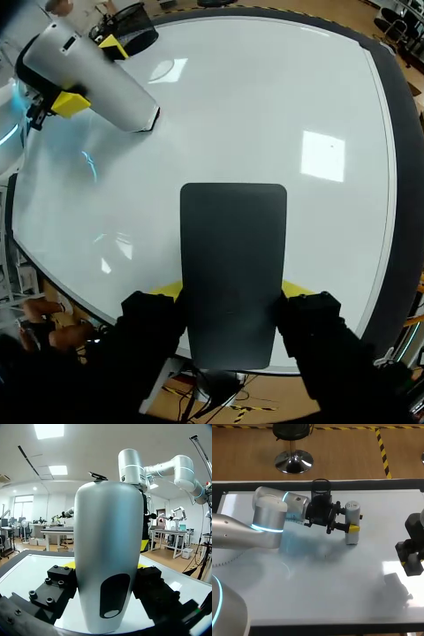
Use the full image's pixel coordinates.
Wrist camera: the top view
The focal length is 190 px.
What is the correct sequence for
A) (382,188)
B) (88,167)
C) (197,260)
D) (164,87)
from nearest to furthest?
(197,260), (382,188), (164,87), (88,167)

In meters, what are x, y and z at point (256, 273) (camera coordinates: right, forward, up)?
(0.021, 0.083, -0.029)

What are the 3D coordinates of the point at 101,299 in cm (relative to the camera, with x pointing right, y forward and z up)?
(-17.8, 23.1, -13.6)

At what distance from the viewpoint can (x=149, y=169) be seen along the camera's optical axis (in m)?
0.22

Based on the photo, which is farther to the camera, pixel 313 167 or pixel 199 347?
pixel 313 167

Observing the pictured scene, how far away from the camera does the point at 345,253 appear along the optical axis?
0.546 ft

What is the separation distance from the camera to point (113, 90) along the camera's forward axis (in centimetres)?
13.3

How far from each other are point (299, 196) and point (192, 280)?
0.485ft

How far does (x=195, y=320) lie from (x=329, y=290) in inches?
6.59

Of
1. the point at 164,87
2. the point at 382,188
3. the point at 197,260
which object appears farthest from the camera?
the point at 164,87

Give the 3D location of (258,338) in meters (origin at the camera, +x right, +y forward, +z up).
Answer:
(0.024, 0.084, -0.071)

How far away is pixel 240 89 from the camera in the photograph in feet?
0.65

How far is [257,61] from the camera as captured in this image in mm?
196

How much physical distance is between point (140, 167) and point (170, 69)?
16.4 centimetres

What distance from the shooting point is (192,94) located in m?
0.21

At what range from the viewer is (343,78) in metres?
0.17

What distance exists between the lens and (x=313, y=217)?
0.18 meters

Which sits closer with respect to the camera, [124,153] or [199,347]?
[199,347]

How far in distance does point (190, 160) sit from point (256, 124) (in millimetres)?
87

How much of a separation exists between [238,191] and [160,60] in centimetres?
30.5

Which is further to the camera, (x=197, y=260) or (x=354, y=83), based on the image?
(x=354, y=83)

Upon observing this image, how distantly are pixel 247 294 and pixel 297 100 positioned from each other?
0.22m

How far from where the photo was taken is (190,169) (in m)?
0.21
